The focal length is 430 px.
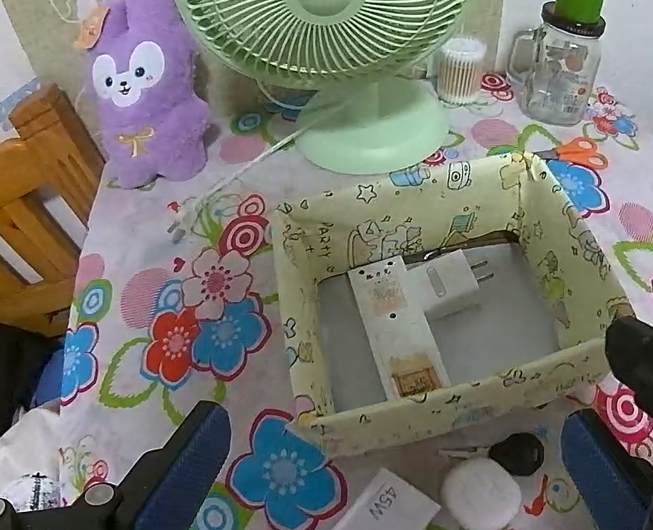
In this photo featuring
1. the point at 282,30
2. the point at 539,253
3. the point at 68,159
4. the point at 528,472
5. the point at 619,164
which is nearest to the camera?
the point at 528,472

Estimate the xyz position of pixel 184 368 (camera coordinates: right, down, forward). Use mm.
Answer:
(-120, 83, 335)

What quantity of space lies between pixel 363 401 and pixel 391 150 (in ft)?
0.834

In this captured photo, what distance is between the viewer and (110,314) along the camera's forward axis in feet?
1.246

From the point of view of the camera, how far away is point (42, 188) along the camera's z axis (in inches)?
20.99

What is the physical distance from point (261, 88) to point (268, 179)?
0.487 feet

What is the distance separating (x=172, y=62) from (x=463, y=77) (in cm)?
32.3

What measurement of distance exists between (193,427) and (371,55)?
277mm

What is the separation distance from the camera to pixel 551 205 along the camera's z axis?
0.264m

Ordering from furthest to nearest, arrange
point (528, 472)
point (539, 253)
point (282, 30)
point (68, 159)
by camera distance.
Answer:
point (68, 159) > point (539, 253) > point (282, 30) > point (528, 472)

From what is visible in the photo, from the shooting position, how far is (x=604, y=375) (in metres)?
0.237

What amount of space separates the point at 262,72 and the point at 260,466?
0.974 ft

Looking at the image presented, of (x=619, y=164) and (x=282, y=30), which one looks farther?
(x=619, y=164)

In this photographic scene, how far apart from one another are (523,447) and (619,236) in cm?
23.0

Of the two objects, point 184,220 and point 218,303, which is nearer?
point 218,303

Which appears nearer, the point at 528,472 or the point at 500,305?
the point at 528,472

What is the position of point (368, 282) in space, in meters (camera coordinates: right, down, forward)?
(0.031, 0.013, 0.318)

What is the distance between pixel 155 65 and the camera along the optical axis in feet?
1.249

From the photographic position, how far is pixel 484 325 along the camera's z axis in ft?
1.004

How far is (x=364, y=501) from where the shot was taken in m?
0.233

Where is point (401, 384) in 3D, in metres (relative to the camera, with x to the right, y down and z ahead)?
(0.048, 0.078, 0.267)

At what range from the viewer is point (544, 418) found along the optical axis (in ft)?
0.860

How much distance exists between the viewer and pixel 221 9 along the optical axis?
0.823 feet
